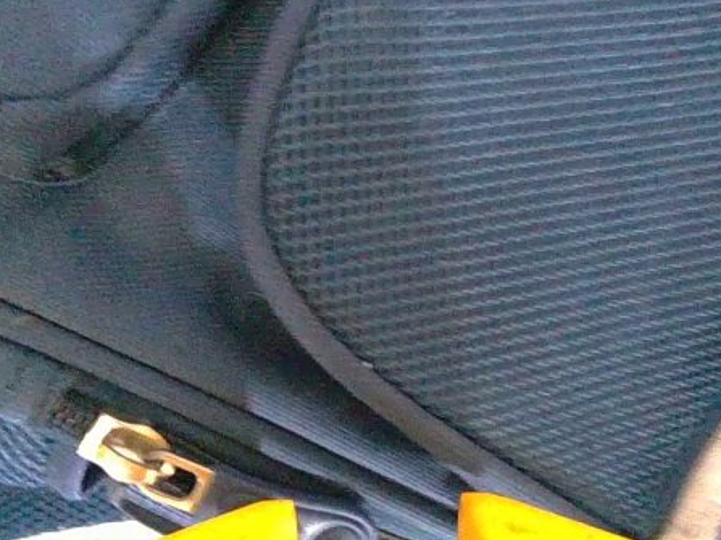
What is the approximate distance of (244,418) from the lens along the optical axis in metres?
0.103

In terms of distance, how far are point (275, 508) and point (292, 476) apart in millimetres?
17

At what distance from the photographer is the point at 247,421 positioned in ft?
0.339

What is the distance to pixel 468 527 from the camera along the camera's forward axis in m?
0.082

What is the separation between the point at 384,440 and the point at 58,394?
5.4 centimetres

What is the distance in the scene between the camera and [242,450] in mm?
103

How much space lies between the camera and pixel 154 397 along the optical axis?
103mm

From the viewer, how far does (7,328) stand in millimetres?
101

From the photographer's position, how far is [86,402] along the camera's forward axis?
0.339 feet

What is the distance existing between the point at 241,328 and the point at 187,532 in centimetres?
3.8

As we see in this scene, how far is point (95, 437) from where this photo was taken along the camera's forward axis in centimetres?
10.0

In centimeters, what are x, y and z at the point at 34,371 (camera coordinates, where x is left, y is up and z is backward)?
(5.3, -1.7, -10.3)

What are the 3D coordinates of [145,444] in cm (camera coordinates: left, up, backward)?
(3.5, -2.8, -10.1)

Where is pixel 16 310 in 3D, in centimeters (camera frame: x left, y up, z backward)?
(5.6, -0.7, -10.3)

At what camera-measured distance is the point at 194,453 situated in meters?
0.102
